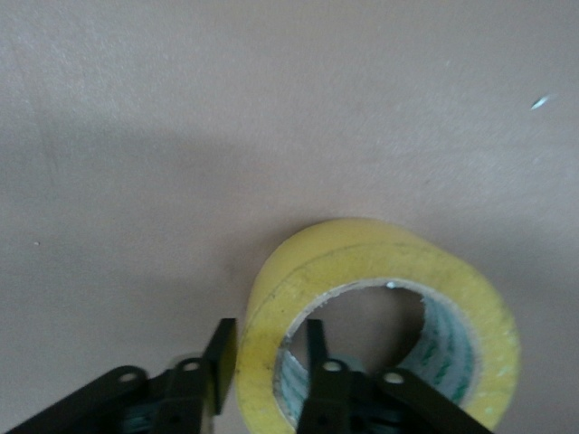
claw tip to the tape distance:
8.5 centimeters
